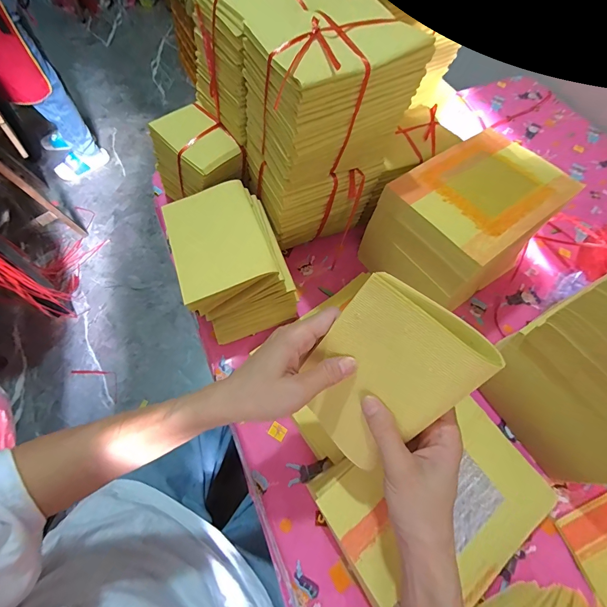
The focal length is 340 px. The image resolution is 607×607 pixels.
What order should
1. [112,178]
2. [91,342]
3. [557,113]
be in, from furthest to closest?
[112,178] > [91,342] > [557,113]

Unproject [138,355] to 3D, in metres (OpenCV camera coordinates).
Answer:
(-0.605, 0.181, 1.214)

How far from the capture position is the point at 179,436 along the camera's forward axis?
0.29 metres

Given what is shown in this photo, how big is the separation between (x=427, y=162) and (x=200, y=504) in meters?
0.65

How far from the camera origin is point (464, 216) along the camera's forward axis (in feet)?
1.43

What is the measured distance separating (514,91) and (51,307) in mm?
1531

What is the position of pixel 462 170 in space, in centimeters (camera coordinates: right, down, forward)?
(22.2, -19.0, 47.6)

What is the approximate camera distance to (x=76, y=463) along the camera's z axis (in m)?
0.29

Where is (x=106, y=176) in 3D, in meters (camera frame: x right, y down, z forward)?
(-0.926, -0.600, 1.476)

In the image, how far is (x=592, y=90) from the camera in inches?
39.66

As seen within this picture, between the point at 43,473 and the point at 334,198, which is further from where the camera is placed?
the point at 334,198

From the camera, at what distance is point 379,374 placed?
0.29 meters

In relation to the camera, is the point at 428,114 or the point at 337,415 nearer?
the point at 337,415

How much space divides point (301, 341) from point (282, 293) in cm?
17.7

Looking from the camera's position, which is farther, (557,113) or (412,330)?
(557,113)

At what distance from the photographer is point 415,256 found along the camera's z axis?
1.577 ft

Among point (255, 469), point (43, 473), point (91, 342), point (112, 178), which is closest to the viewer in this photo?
point (43, 473)

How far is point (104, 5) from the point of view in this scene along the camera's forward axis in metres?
1.85

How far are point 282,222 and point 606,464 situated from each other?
0.46m

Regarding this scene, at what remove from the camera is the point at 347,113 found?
13.64 inches

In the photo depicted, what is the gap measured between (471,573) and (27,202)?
5.692 ft

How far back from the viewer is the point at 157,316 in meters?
1.27

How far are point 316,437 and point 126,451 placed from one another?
229 mm
